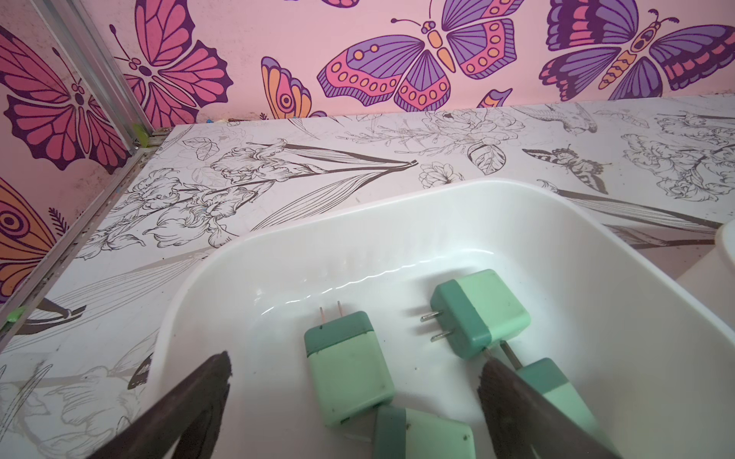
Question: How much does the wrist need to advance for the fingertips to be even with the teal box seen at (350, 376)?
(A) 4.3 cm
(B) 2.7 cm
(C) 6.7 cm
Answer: B

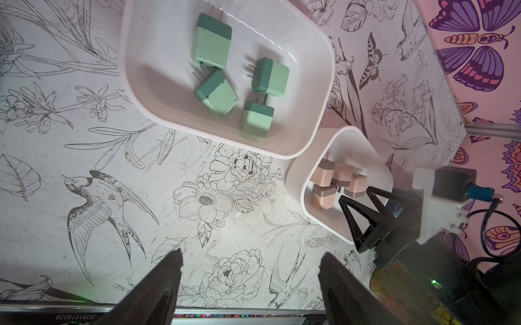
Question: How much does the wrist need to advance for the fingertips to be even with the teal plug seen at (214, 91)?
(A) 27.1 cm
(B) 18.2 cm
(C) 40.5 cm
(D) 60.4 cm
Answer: B

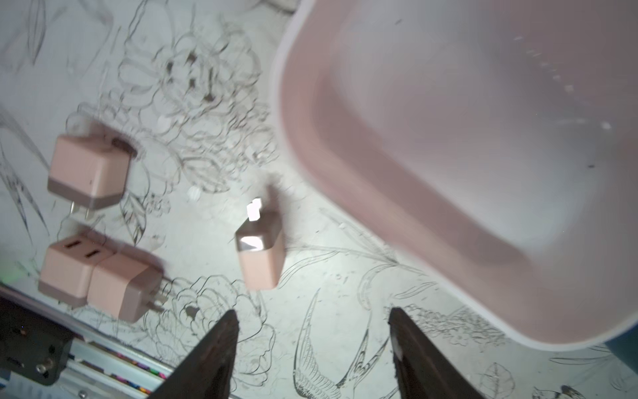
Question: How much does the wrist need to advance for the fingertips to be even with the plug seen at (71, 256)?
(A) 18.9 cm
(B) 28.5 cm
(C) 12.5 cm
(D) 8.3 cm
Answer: D

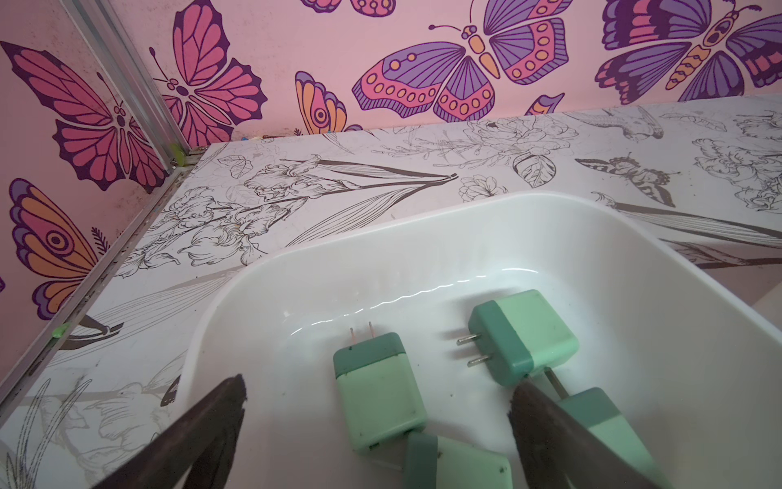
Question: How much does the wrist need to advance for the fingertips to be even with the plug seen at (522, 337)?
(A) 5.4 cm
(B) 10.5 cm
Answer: A

